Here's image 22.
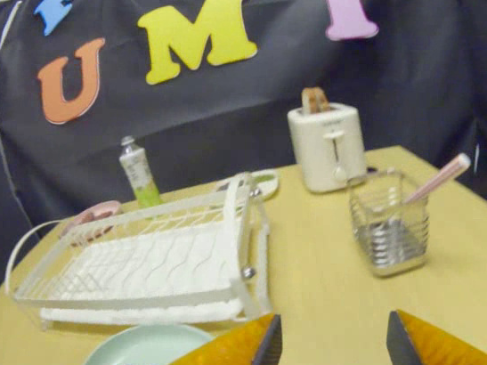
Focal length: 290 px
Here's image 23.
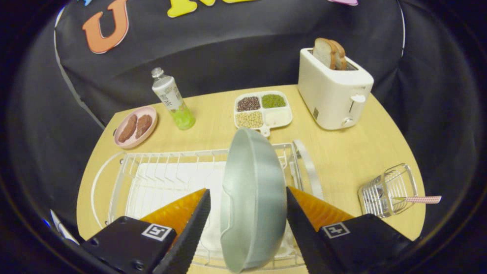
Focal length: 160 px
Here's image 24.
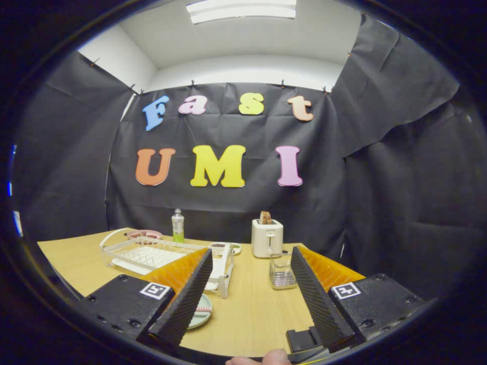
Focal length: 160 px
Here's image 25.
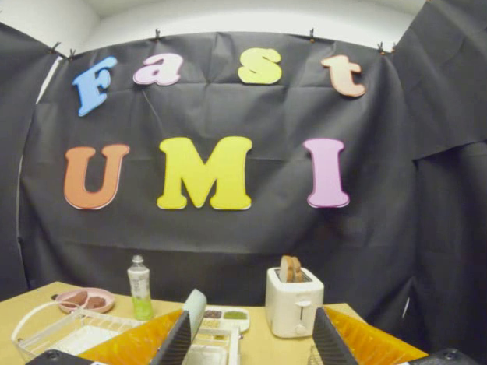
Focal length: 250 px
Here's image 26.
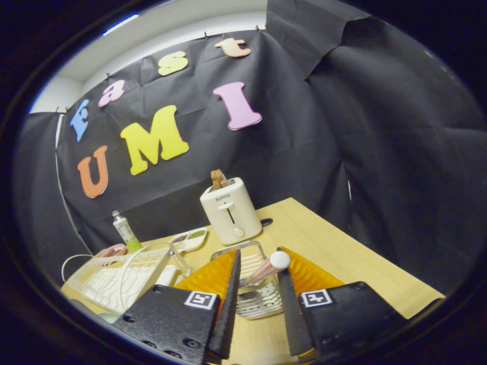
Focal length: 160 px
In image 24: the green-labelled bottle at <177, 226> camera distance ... 67.8 centimeters
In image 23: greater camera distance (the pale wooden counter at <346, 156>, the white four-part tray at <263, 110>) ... the white four-part tray
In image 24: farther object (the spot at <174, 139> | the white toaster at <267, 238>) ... the spot at <174, 139>
